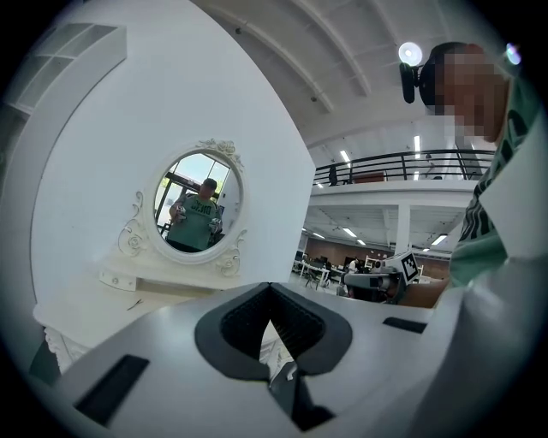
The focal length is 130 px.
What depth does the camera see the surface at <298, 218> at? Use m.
~1.127 m
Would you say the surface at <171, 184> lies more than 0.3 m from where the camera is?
yes
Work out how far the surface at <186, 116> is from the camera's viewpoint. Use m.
~0.505 m
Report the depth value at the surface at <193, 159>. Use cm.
~58.3 cm
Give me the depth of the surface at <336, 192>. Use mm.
~2868 mm
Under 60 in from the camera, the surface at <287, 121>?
yes
